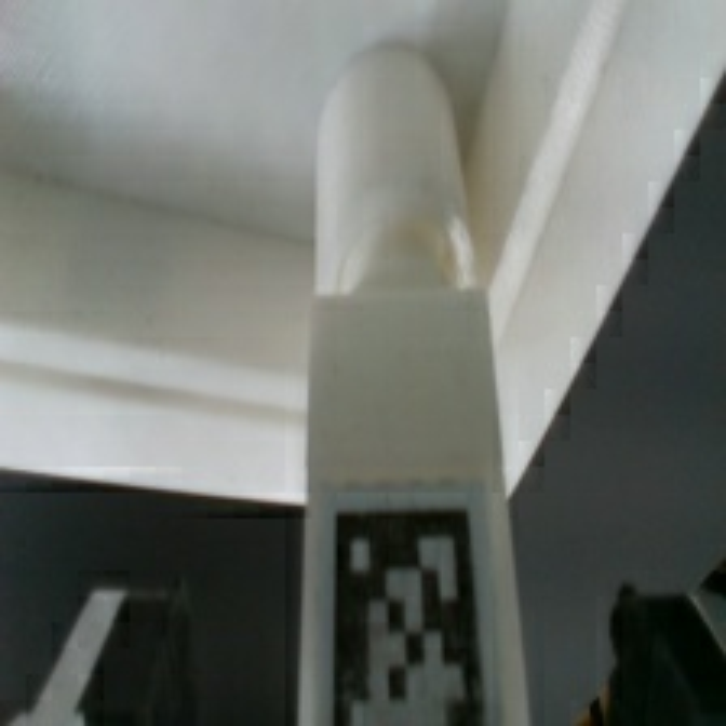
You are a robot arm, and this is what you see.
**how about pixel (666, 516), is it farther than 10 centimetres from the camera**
yes

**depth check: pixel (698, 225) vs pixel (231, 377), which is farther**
pixel (698, 225)

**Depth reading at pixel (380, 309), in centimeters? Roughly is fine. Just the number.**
9

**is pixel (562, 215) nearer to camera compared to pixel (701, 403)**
yes

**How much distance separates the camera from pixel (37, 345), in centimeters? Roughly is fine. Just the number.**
11

